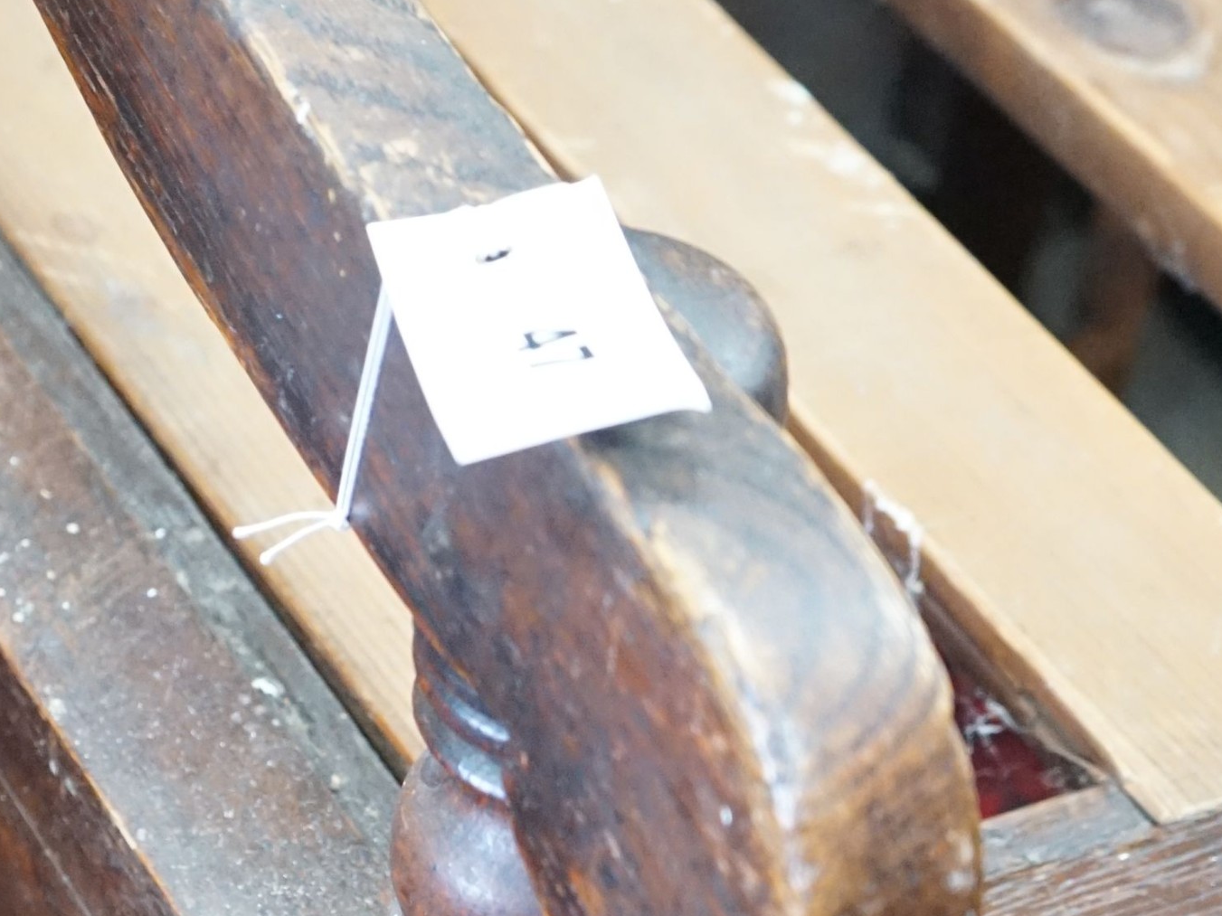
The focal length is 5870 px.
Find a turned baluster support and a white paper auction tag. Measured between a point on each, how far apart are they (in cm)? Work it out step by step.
Turned baluster support: pixel (477, 878), depth ≈ 121.4 cm
White paper auction tag: pixel (528, 318), depth ≈ 113.8 cm
Gap across the image ≈ 11.0 cm
Depth gap = 121.4 - 113.8 = 7.6 cm
Distance = sqrt(gap across the image^2 + depth gap^2) = sqrt(11.0^2 + 7.6^2) = 13.4 cm
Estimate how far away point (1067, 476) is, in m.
1.536
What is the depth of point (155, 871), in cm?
139.8
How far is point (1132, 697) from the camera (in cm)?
147.2
